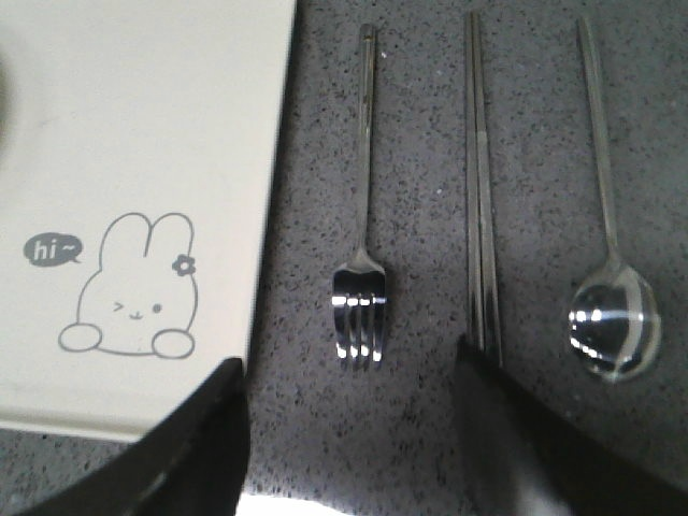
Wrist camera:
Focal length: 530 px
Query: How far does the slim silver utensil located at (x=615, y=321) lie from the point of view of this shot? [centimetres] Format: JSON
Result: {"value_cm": 22.9}
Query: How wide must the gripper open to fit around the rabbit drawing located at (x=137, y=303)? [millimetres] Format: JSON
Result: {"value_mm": 55}
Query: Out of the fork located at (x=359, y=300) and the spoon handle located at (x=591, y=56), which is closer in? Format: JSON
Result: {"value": "fork"}
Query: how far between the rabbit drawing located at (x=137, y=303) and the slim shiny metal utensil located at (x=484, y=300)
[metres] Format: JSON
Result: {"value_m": 0.164}
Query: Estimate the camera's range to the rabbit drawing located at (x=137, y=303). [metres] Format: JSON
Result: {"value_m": 0.258}
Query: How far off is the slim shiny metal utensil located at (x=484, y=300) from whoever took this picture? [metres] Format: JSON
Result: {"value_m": 0.238}
